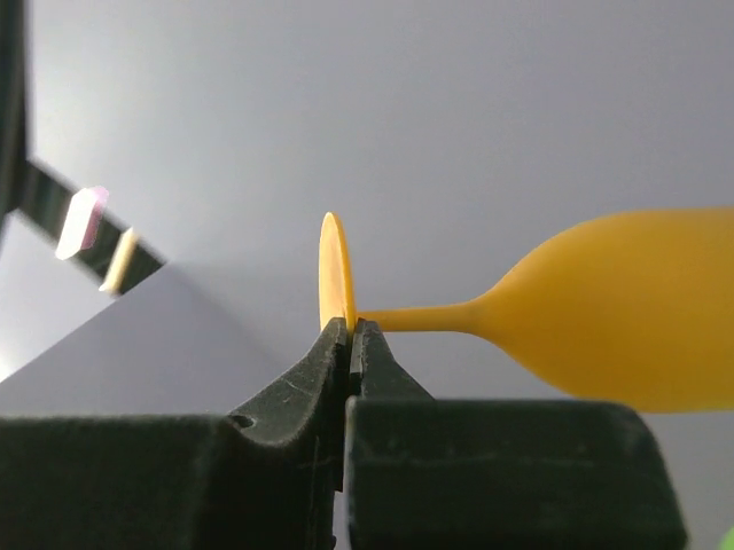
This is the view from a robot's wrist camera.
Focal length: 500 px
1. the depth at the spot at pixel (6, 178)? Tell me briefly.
89.3 in from the camera.
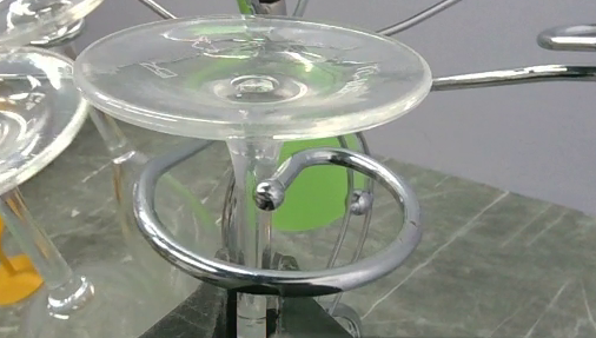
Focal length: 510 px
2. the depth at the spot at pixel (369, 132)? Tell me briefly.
26.1 in from the camera.
